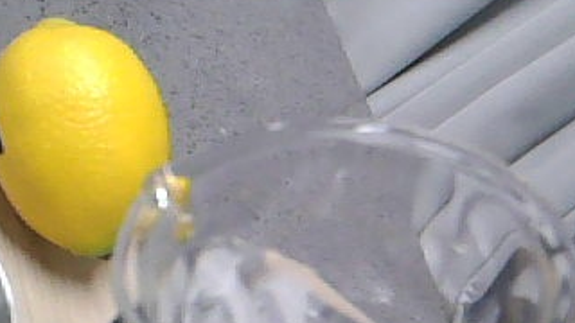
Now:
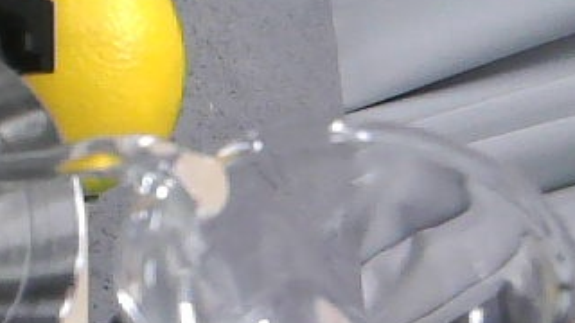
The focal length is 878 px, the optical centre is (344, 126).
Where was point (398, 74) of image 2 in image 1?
[404, 43]
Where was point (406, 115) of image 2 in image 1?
[424, 80]
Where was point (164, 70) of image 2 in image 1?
[140, 115]
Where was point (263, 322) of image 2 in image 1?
moved
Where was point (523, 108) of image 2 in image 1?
[534, 38]
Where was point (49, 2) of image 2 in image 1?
out of view
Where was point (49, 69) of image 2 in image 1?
out of view
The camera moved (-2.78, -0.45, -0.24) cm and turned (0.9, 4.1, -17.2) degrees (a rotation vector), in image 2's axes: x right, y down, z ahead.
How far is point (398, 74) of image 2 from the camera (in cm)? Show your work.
Match in image 1: (404, 43)
Lens distortion: small
With the camera's turn undone = (404, 43) rotated by (-0.9, -4.1, 17.2) degrees = (362, 69)
Shift in x = 362 − 398 = -36 px
Pixels from centre = 362 − 344 = 18 px
Depth = (focal length × move right − pixels from centre × move ahead) / shift = (878 × (-2.78) − 18 × (-0.24)) / (-36) = (-2440.84 − (-4.32)) / (-36) = -2436.52 / (-36) = 67.7 cm
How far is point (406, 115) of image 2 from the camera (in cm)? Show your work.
Match in image 1: (424, 80)
Lens distortion: small
With the camera's turn undone = (424, 80) rotated by (-0.9, -4.1, 17.2) degrees = (370, 110)
Shift in x = 370 − 406 = -36 px
Pixels from centre = 370 − 344 = 26 px
Depth = (focal length × move right − pixels from centre × move ahead) / shift = (878 × (-2.78) − 26 × (-0.24)) / (-36) = (-2440.84 − (-6.24)) / (-36) = -2434.6 / (-36) = 67.6 cm
